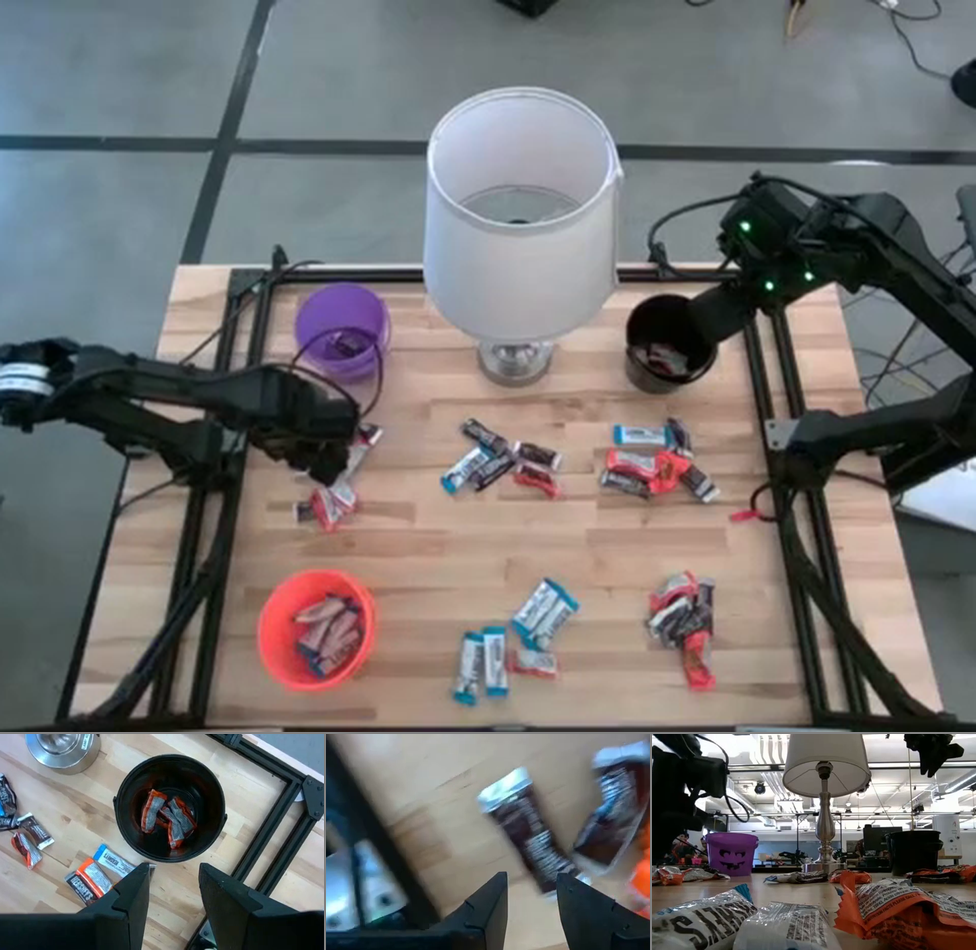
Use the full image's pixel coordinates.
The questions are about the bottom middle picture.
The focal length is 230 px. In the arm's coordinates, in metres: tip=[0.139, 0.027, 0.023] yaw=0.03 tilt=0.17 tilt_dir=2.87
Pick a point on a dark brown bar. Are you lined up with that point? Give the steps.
Dark brown bar: at (528, 843)
Spot straight below the gripper: (537, 861)
Error right in the picture ~ -0.006 m
Error up in the picture ~ 0.010 m
Picture right, in the arm's axes = (cos(yaw), sin(yaw)) = (cos(0.03), sin(0.03)) = (1.000, 0.030)
Picture up, in the arm's axes = (-sin(yaw), cos(yaw)) = (-0.030, 1.000)
Move = error right * picture right + error up * picture up = -0.006 * (1.000, 0.030) + 0.010 * (-0.030, 1.000) = (-0.006, 0.010) m
Target = tip + move = (0.139, 0.027) + (-0.006, 0.010) = (0.133, 0.037) m
Length of the move = sqrt((-0.006)**2 + 0.010**2) = 0.012 m
Lined up (within 0.02 m)? 0.012 < 0.02, so yes
